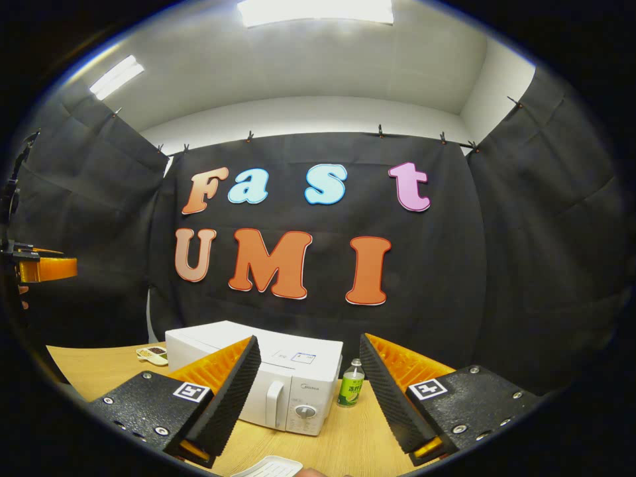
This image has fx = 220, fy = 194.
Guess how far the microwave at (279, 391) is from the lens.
I'd estimate 270 mm.
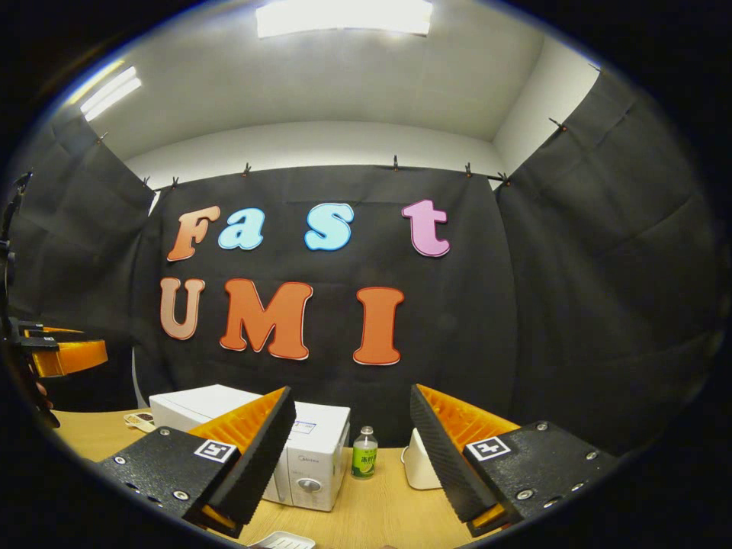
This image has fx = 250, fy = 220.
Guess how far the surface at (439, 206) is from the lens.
I'd estimate 923 mm.
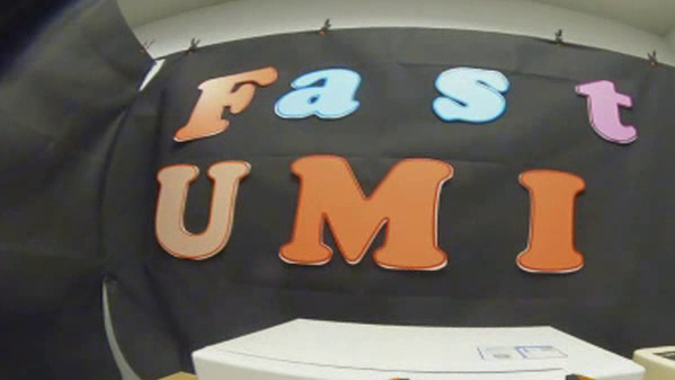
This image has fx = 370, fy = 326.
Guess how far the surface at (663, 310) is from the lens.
I'd estimate 408 mm.
